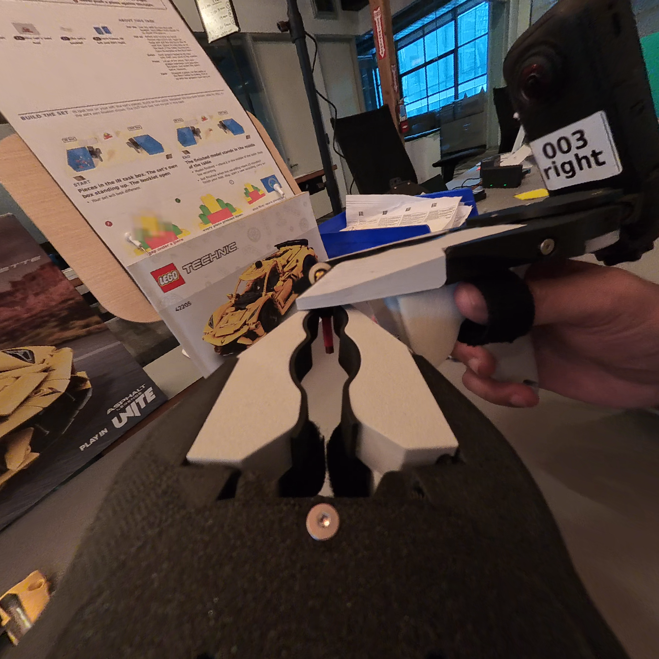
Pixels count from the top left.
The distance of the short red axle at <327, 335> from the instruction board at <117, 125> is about 419 millimetres.
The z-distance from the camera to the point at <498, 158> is 1045 millimetres.
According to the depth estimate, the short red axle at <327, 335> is 141 millimetres from the camera.
